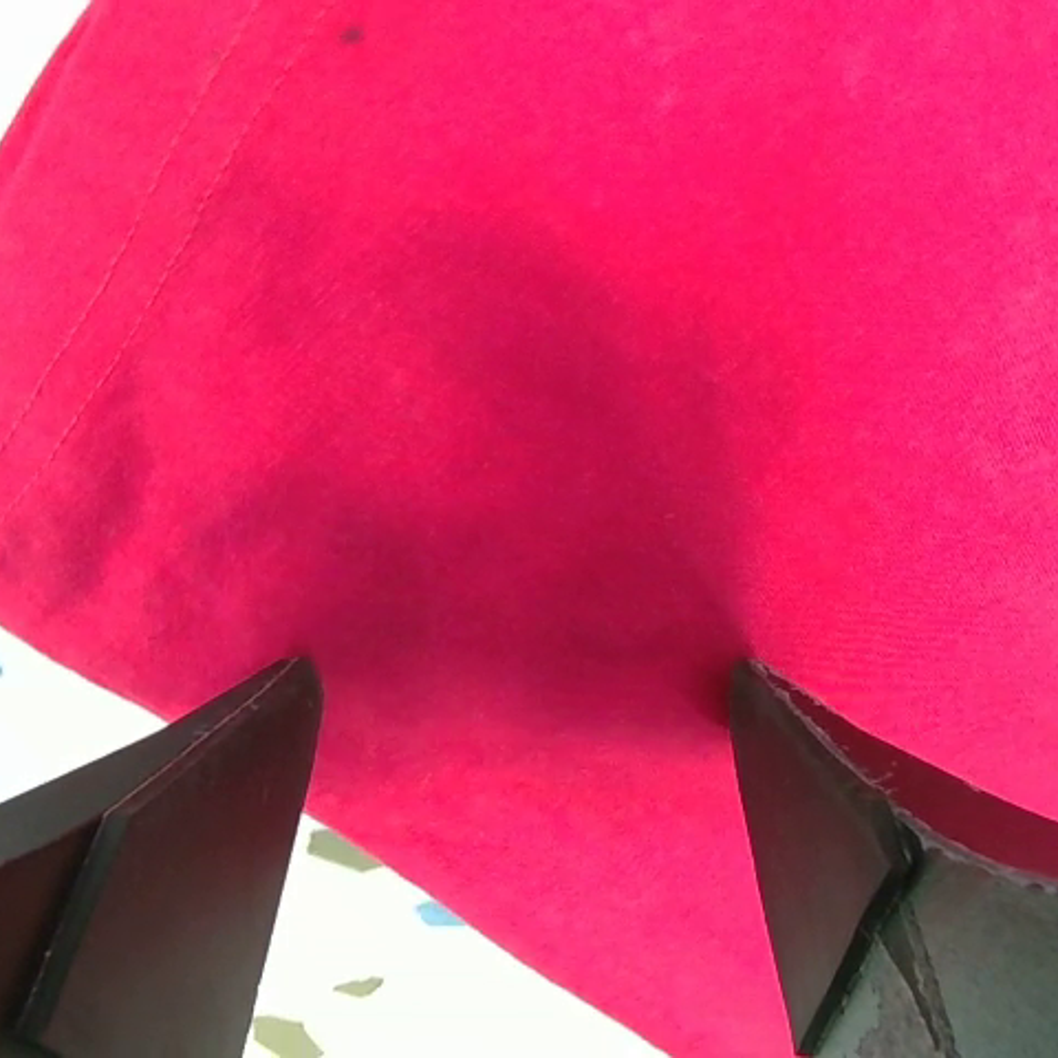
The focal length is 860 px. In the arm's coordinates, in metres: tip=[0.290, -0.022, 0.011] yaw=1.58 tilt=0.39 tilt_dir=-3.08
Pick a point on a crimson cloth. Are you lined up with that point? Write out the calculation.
Crimson cloth: at (516, 362)
Where the gripper would land: (520, 677)
Error right in the picture ≈ 0.001 m
Error up in the picture ≈ 0.055 m
Picture right, in the arm's axes = (cos(yaw), sin(yaw)) = (cos(1.58), sin(1.58)) = (-0.009, 1.000)
Picture up, in the arm's axes = (-sin(yaw), cos(yaw)) = (-1.000, -0.009)
Move = error right · picture right + error up · picture up = 0.001 · (-0.009, 1.000) + 0.055 · (-1.000, -0.009) = (-0.055, 0.001) m
New position = tip + move = (0.290, -0.022) + (-0.055, 0.001) = (0.235, -0.021) m
Length of the move = √((-0.055)² + 0.001²) = 0.055 m
Lined up (within 0.02 m)? 0.055 ≥ 0.02, so no
